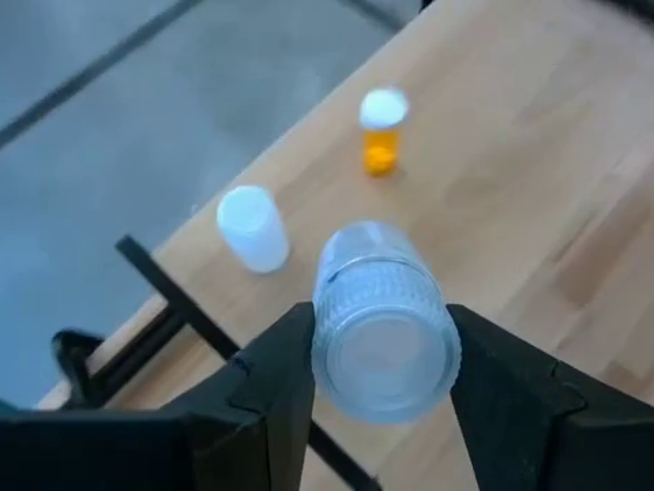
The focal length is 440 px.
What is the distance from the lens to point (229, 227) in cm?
23.4

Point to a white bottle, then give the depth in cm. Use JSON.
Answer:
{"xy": [254, 231], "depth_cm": 23.5}

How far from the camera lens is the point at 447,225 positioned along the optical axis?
0.29 metres

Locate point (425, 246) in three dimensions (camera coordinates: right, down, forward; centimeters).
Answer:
(6.6, 0.0, 29.0)

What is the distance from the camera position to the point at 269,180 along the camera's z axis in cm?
31.5

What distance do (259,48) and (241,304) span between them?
5.244 ft

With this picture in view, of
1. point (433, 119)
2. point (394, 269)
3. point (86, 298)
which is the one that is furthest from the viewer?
point (86, 298)

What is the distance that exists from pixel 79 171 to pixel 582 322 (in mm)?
1556

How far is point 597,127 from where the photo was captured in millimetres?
316

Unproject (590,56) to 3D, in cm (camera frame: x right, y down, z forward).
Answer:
(21.0, -15.0, 34.0)

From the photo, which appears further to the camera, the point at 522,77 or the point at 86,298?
the point at 86,298

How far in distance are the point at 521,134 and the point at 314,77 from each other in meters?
1.40

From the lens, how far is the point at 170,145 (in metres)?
1.52

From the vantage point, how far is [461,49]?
1.146 ft

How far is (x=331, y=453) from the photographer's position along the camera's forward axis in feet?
0.82

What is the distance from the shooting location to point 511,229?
29.0 centimetres

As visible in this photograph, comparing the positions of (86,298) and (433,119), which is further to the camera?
(86,298)

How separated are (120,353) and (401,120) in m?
0.32
